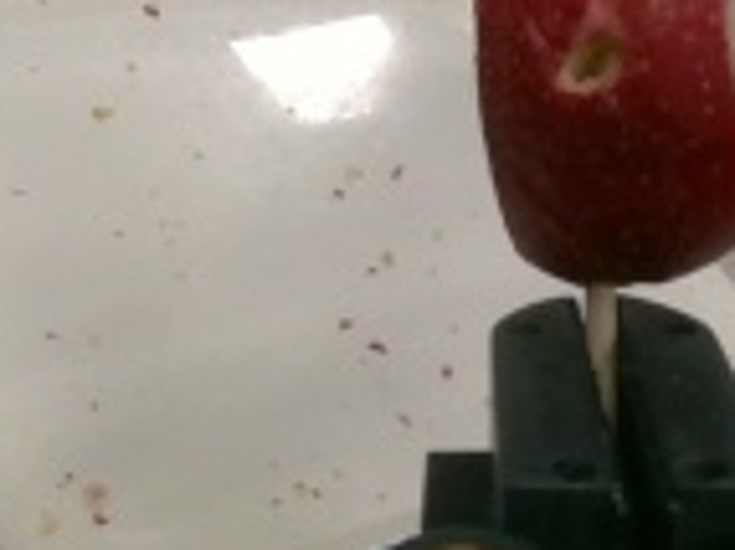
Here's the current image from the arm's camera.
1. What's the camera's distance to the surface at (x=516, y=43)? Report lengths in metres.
around 0.080 metres
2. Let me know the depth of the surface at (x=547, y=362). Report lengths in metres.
around 0.093 metres
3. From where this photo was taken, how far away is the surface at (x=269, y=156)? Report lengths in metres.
around 0.202 metres
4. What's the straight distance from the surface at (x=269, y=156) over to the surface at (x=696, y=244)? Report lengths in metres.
around 0.128 metres
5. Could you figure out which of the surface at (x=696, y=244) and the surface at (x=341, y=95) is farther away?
the surface at (x=341, y=95)
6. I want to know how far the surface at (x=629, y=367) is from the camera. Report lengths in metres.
around 0.091 metres
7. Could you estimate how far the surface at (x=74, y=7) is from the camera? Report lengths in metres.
around 0.220 metres
